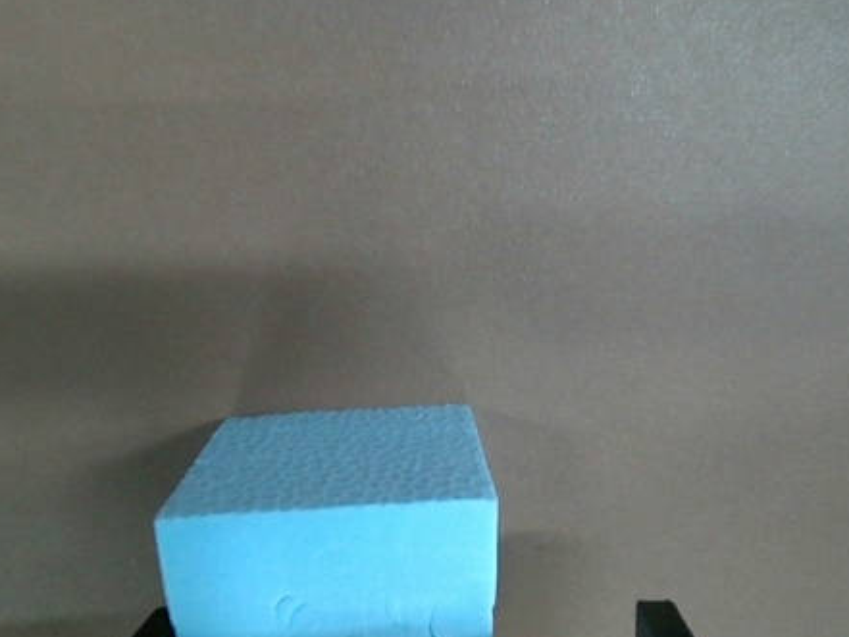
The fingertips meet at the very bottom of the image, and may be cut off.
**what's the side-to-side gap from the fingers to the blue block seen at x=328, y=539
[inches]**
Left: 0.5in

